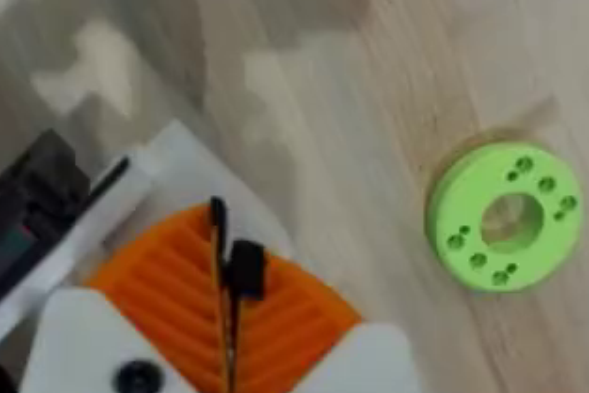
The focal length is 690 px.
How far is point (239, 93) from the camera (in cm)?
38.0
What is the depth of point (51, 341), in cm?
14.8
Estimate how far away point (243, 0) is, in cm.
36.5
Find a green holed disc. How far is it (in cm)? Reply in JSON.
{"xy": [505, 205], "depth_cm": 41.1}
